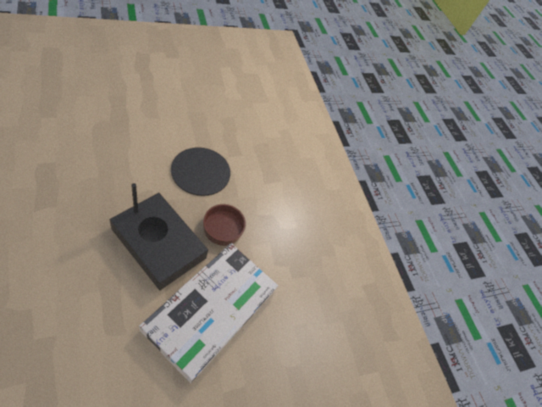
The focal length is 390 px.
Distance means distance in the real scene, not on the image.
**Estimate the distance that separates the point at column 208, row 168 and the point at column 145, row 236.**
14.6 cm.

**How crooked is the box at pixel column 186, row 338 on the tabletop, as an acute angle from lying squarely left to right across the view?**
50°.

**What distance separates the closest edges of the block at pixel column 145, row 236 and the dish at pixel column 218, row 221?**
1.8 cm.

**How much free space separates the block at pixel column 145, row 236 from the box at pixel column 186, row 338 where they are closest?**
1.1 cm.

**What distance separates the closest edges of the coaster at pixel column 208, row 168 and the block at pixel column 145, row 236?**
3.9 cm.

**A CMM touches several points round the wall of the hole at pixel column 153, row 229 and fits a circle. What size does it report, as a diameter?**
3.6 cm.

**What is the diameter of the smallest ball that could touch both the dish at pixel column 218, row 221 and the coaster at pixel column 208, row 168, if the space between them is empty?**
2.9 cm.

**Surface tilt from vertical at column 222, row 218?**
90°.

